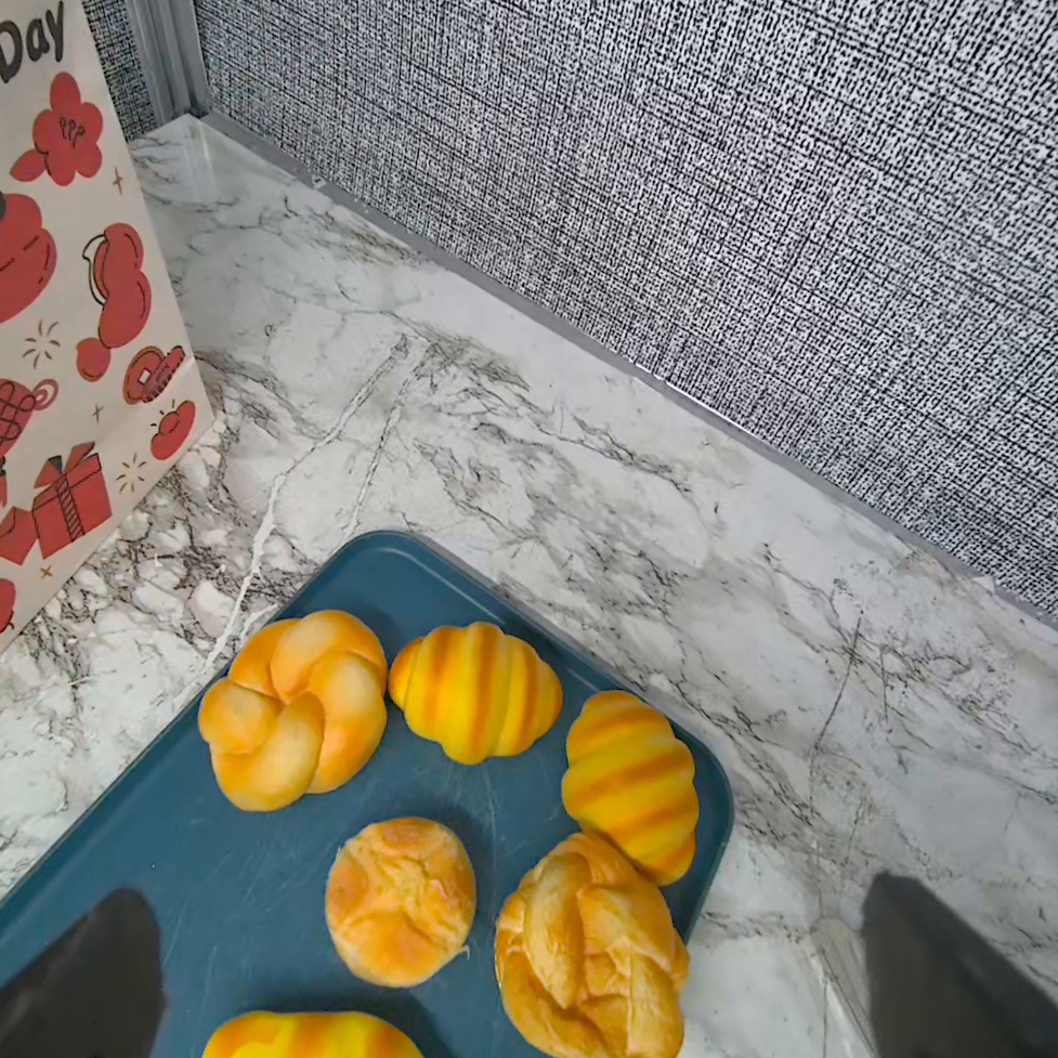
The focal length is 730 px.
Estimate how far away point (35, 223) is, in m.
0.32
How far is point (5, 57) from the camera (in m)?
0.28
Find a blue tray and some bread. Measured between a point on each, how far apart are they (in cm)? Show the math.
Blue tray: pixel (230, 872), depth ~ 35.3 cm
Bread: pixel (403, 895), depth ~ 32.2 cm
Offset across the image ~ 8.9 cm
Depth offset = 35.3 - 32.2 = 3.1 cm
Straight-line distance = sqrt(offset across the image**2 + depth offset**2) = sqrt(8.9**2 + 3.1**2) = 9.4 cm
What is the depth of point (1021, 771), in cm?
44.0
